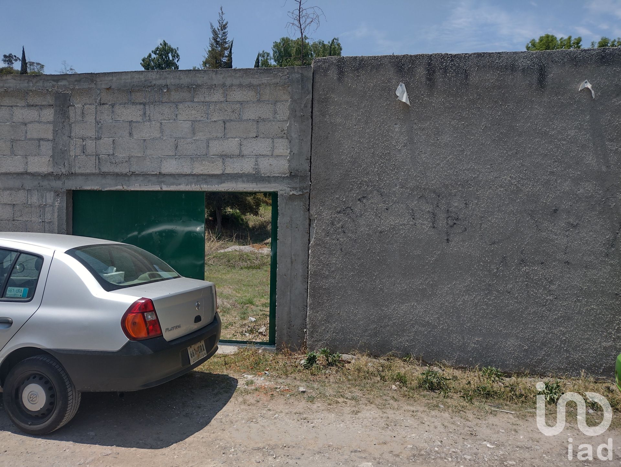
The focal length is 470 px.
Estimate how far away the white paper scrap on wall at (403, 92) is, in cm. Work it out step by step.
Endpoints: (401, 82), (408, 105)
Actual size ≈ 28.2 cm
Apparent size = √((408 - 401)² + (105 - 82)²) = 24 px
Distance = focal length × actual size / apparent size = 470 × 28.2 / 24 = 552.2 cm
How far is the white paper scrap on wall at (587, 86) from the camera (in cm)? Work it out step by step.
Endpoints: (579, 88), (594, 96)
Actual size ≈ 19.9 cm
Apparent size = √((594 - 579)² + (96 - 88)²) = 17 px
Distance = focal length × actual size / apparent size = 470 × 19.9 / 17 = 550.2 cm
